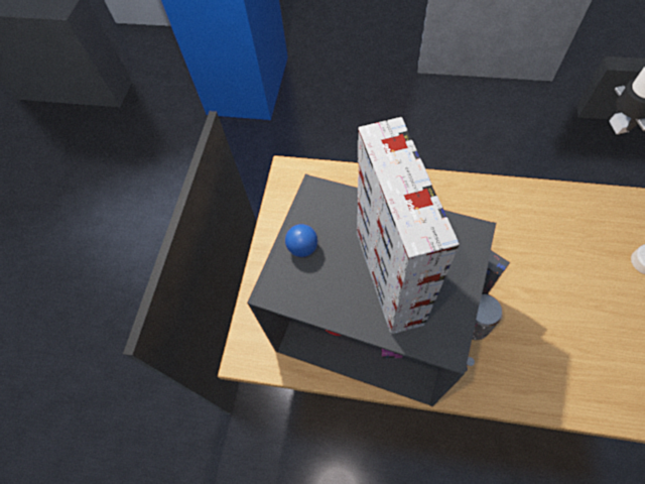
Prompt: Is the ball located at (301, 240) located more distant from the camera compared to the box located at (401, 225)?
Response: Yes

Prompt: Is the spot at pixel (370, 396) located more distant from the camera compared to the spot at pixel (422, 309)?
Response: Yes

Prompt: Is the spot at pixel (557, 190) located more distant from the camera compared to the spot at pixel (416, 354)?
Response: Yes

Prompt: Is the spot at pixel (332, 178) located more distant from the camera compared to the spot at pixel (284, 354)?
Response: Yes

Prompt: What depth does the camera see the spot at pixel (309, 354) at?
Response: 105.2 centimeters

